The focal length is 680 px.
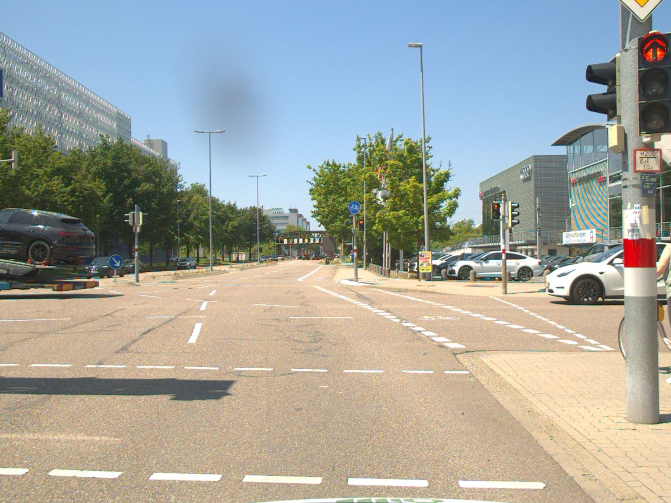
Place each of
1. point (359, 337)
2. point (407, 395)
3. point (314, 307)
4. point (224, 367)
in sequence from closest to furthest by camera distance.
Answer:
point (407, 395)
point (224, 367)
point (359, 337)
point (314, 307)

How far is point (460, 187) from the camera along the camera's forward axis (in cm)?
3262

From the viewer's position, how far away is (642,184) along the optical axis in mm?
48135

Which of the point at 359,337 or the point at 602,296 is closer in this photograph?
the point at 359,337

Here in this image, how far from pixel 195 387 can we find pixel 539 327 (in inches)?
303

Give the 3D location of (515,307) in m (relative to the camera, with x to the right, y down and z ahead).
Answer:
(4.52, 1.35, 16.93)

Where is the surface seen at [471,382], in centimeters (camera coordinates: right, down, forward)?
(156, 143, 772)

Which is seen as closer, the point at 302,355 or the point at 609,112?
the point at 609,112

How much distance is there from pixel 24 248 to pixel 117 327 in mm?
10115

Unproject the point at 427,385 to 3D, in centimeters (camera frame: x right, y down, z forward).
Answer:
(103, 143, 760)

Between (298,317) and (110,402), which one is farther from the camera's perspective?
(298,317)

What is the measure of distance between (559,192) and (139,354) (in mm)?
71396

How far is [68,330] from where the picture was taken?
12544mm

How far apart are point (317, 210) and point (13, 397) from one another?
72036 millimetres

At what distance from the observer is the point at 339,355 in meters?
9.54

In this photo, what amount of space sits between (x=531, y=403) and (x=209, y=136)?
154ft

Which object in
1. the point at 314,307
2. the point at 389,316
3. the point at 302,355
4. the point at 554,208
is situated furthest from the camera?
the point at 554,208

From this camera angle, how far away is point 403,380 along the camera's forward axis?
784 cm

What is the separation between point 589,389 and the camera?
7.23 metres

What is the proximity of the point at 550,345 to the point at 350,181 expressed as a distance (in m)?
54.7

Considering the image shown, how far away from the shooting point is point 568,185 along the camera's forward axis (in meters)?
63.2

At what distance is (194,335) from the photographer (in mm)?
11825

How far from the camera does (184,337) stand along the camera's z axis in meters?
11.5
